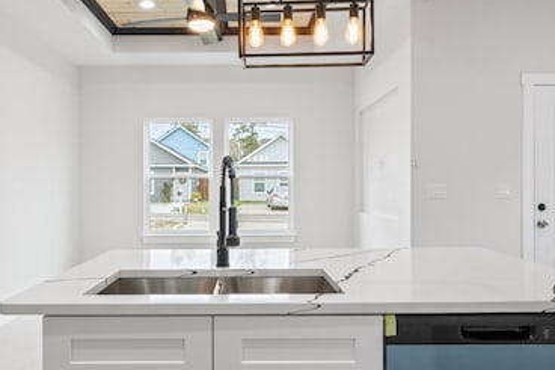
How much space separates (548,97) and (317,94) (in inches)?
112

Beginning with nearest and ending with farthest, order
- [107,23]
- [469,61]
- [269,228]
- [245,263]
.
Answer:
[245,263] → [469,61] → [107,23] → [269,228]

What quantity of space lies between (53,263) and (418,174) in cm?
393

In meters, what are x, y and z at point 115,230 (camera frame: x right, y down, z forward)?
(-2.04, 0.57, 6.64)

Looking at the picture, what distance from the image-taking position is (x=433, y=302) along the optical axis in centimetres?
142

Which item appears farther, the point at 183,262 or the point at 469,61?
the point at 469,61

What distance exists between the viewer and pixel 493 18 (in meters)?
4.54

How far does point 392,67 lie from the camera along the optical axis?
16.5ft

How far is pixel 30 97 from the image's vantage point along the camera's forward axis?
513cm

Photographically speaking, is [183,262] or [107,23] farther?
[107,23]

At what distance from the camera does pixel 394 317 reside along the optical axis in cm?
143

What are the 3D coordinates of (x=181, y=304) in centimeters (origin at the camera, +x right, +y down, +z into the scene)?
(-25, 31, 139)

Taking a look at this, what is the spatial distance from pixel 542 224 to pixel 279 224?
318 cm

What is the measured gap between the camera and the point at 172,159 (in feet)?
22.3

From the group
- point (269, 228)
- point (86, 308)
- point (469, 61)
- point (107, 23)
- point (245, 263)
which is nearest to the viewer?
point (86, 308)

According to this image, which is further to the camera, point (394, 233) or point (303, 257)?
point (394, 233)

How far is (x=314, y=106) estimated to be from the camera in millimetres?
6770

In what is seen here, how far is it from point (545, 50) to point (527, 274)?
338cm

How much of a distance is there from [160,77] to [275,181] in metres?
1.94

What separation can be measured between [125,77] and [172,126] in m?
0.83

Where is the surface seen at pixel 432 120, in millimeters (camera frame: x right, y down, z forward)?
(1257, -527, 4460)

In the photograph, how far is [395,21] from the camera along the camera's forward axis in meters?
4.87

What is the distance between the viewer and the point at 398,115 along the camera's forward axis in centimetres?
492
